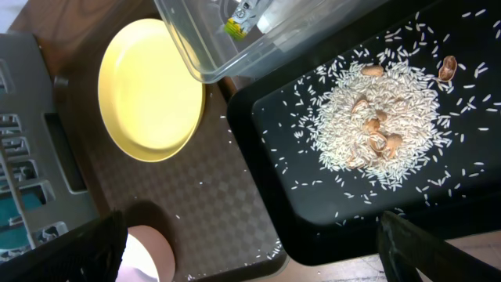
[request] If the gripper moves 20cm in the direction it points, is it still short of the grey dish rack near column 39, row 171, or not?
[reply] Yes
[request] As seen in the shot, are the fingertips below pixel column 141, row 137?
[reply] Yes
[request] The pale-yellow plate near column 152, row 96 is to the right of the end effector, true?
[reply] No
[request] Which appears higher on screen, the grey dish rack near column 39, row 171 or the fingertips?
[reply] The grey dish rack near column 39, row 171
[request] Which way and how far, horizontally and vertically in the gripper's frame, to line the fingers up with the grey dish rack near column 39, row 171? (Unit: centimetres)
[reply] Left 32.3cm / down 13.3cm
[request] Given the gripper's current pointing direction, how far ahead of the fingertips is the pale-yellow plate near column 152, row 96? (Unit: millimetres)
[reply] 271mm
